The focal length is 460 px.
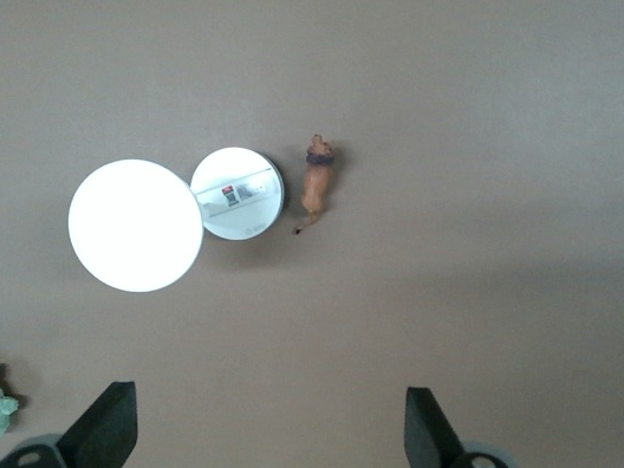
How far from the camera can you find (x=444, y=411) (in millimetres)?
639

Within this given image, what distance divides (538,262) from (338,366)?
0.987 feet

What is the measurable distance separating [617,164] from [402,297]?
1.041ft

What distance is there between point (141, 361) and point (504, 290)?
51.6cm

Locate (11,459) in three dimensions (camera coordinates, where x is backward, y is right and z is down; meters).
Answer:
(-0.102, -0.069, 0.052)

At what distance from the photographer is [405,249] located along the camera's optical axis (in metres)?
0.612

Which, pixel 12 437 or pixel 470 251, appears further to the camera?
pixel 12 437

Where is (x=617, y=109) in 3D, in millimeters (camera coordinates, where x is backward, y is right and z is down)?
(-576, 379, -155)

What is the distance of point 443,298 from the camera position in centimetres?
61.8

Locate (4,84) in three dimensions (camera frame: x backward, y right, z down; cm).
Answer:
(-60.8, -41.8, -20.3)

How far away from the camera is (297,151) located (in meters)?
0.603

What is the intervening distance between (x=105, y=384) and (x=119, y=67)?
449 mm

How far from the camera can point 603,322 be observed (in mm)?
611

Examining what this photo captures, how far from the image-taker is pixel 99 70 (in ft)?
1.969

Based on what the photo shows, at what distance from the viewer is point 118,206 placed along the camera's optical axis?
396mm

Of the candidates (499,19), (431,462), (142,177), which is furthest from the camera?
(499,19)

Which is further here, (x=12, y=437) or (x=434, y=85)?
(x=12, y=437)

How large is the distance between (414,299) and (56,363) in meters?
0.528

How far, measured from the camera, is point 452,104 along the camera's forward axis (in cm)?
58.5

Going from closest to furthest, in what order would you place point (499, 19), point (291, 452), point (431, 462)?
1. point (431, 462)
2. point (499, 19)
3. point (291, 452)

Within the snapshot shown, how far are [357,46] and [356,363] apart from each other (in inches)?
16.54

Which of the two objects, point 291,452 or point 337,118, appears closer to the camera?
point 337,118

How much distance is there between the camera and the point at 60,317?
65.1 cm
